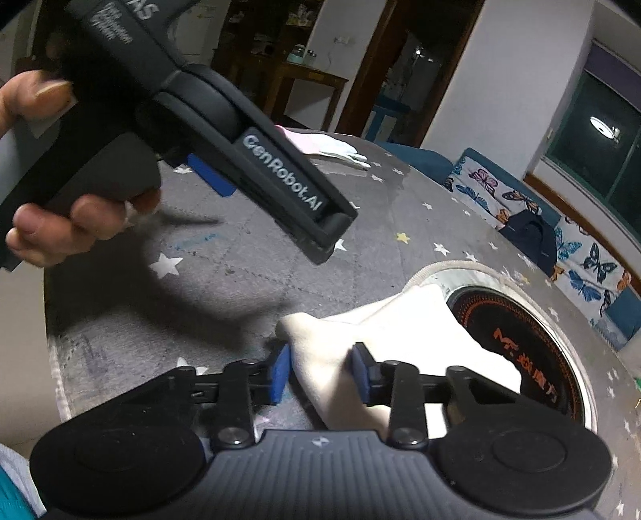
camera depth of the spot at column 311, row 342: 0.147 m
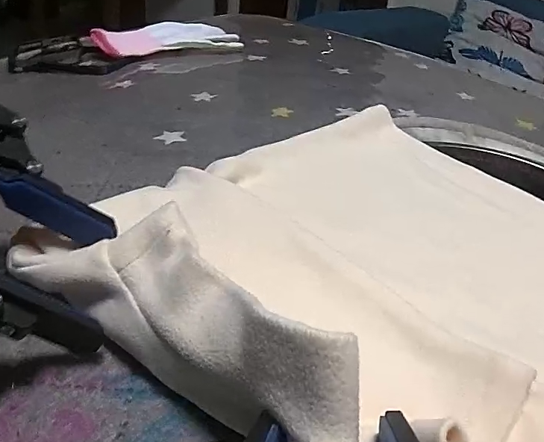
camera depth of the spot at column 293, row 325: 0.130 m
